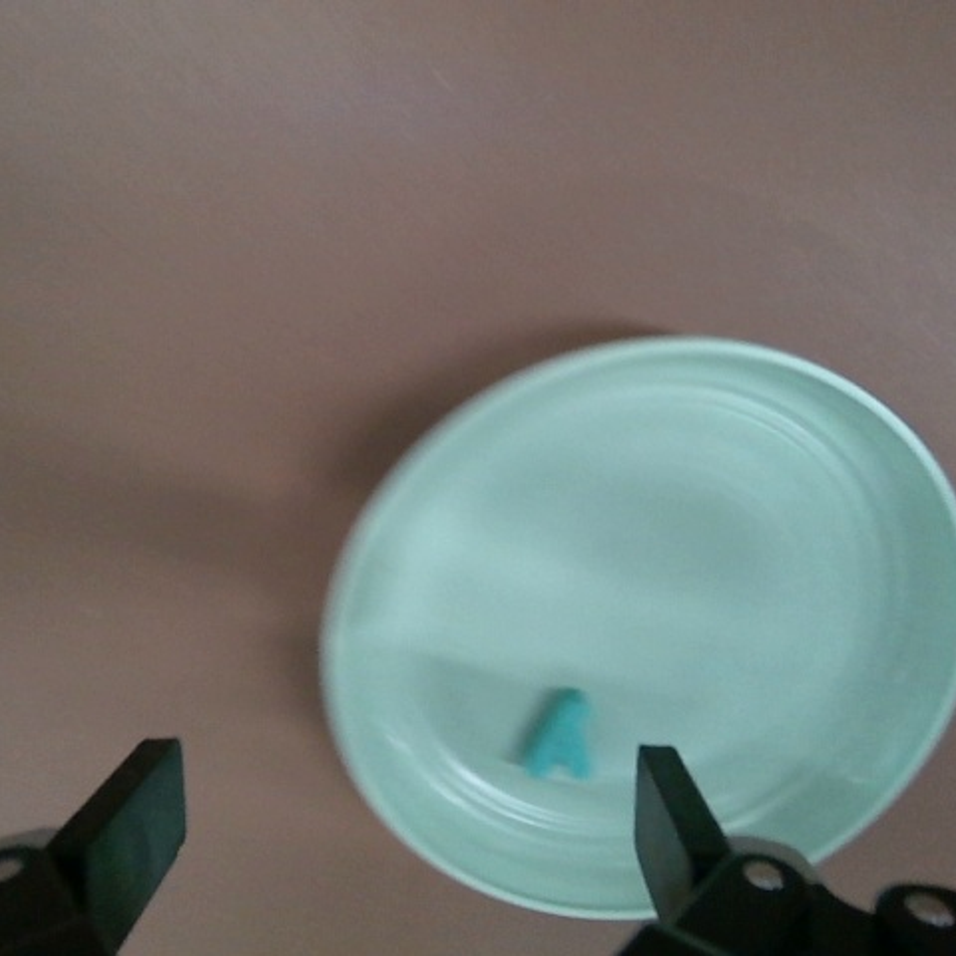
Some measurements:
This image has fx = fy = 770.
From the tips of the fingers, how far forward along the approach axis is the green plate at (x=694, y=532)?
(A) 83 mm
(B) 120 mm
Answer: A
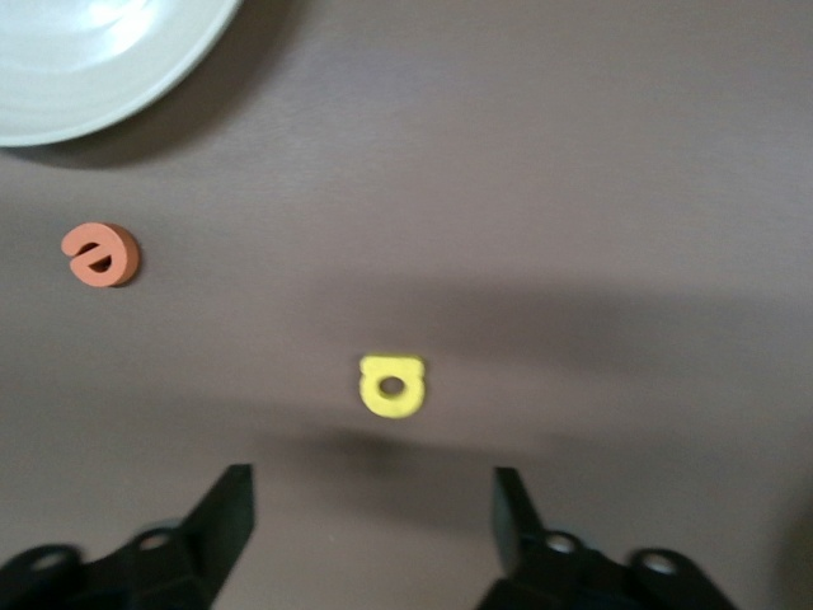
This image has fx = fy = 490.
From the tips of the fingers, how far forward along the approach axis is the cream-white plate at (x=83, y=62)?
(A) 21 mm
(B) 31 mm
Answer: B
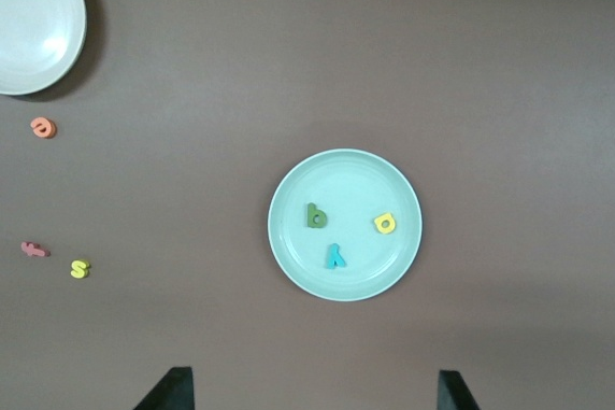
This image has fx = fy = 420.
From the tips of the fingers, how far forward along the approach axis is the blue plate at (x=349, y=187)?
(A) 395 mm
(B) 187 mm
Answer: A
